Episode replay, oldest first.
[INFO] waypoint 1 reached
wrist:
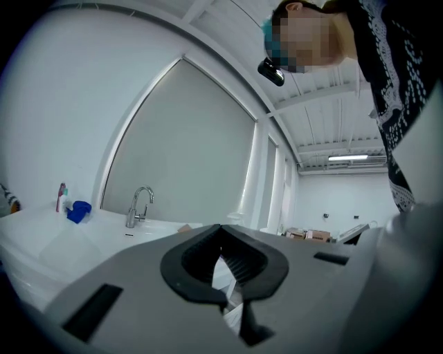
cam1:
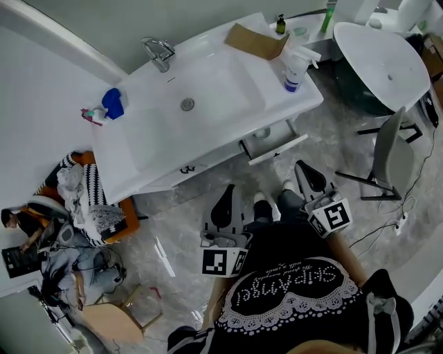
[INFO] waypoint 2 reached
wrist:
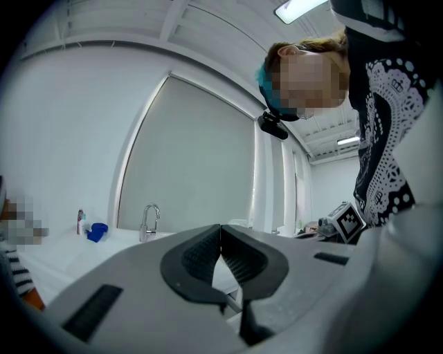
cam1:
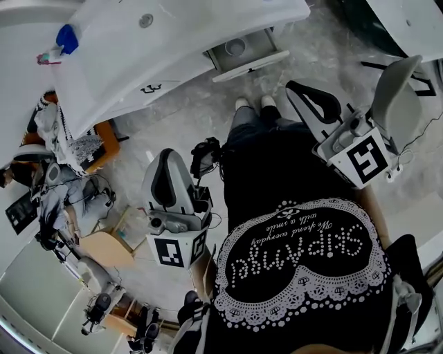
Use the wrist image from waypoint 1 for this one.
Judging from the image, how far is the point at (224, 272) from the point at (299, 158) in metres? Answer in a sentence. distance from the point at (224, 272) to the point at (299, 158) is roughly 4.0 m
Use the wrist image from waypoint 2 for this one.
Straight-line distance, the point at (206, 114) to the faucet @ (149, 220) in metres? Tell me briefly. Straight-line distance, the point at (206, 114) to the faucet @ (149, 220): 1.3 m.
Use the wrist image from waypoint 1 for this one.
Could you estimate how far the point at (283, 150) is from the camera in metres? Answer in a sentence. The point at (283, 150) sits 2.5 m from the camera.
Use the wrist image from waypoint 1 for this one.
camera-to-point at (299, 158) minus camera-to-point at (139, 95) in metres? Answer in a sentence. The extra depth of the point at (299, 158) over the point at (139, 95) is 2.5 m.
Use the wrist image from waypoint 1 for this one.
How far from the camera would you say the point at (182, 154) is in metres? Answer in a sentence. The z-distance from the camera to the point at (182, 154) is 0.9 m.
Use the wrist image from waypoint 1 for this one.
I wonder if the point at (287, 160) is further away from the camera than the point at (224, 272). Yes.
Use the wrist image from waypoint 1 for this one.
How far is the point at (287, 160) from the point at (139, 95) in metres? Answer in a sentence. The point at (139, 95) lies at a distance from the point at (287, 160) of about 3.8 m.
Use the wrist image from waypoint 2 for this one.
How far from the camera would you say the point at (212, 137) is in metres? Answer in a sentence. The point at (212, 137) sits 1.2 m from the camera.
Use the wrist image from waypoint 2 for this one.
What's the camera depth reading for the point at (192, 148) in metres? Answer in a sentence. The range from the camera to the point at (192, 148) is 1.1 m.
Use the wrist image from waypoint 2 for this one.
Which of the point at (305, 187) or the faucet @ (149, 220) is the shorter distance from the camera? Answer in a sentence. In the comparison between the point at (305, 187) and the faucet @ (149, 220), the closer to the camera is the faucet @ (149, 220).
